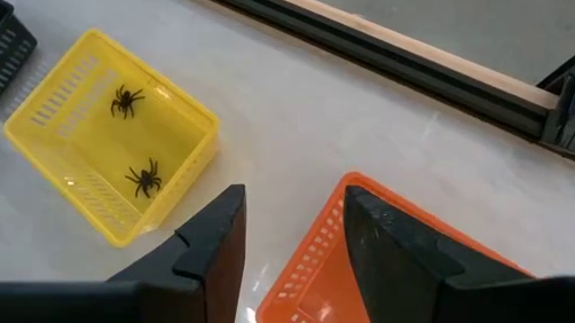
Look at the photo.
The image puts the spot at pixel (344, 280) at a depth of 277 mm.
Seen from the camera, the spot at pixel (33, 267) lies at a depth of 317 mm.
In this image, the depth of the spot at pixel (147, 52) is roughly 355 mm.
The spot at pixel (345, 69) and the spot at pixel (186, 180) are 162 mm apart.
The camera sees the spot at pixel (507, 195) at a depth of 281 mm.
